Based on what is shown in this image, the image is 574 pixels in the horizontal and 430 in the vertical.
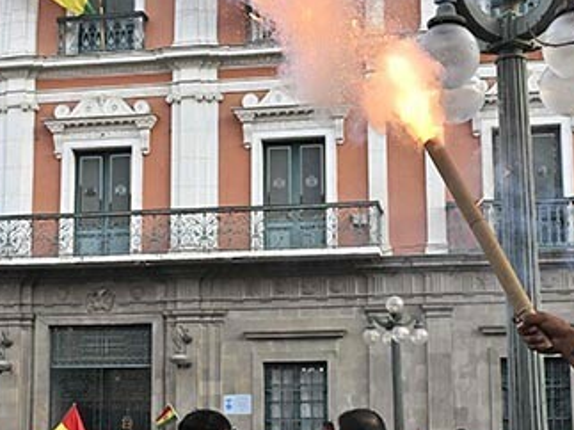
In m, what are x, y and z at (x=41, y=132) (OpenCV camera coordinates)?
(-5.07, -1.69, 20.58)

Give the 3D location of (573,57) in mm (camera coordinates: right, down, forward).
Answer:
(1863, -1020, 6395)

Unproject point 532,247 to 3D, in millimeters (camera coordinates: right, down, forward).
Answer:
(1475, 199, 5843)

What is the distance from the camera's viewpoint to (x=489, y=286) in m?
18.1

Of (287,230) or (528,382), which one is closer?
(528,382)

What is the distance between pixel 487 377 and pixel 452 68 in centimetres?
1268

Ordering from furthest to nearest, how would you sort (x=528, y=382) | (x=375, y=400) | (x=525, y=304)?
1. (x=375, y=400)
2. (x=528, y=382)
3. (x=525, y=304)

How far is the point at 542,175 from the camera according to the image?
18.8 metres

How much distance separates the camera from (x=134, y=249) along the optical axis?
19307 mm

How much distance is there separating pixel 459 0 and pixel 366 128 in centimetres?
1307

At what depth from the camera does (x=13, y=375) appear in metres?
19.3

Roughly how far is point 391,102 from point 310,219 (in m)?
13.7

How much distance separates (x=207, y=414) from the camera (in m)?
4.63

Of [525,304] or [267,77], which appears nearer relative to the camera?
[525,304]

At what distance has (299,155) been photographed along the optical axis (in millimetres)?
19820

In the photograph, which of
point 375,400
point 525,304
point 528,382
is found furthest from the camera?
point 375,400

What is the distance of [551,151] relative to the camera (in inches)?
741

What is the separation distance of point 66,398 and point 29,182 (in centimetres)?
451

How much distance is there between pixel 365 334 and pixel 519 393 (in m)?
10.7

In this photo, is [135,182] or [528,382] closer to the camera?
[528,382]

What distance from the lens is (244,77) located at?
20.0m

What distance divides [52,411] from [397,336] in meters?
8.05

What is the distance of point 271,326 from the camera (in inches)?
739
